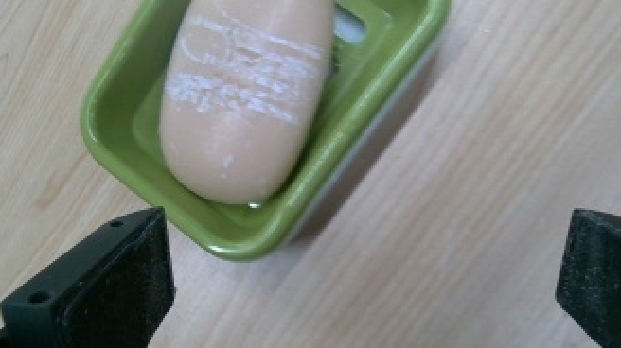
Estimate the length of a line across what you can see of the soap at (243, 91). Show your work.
True size ≈ 5.5 cm
Edge pixels: (167, 78), (316, 104)
Size in the image = √((316 − 167)² + (104 − 78)²) = 151 px
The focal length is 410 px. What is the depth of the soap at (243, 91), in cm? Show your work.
Distance = focal length × true size ÷ size in the image = 410 × 5.5 ÷ 151 = 14.9 cm
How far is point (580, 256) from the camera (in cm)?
8.6
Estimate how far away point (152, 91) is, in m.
0.166
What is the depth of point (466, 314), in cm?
16.8
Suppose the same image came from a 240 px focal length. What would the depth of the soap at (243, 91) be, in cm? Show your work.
Distance = focal length × true size ÷ size in the image = 240 × 5.5 ÷ 151 = 8.7 cm
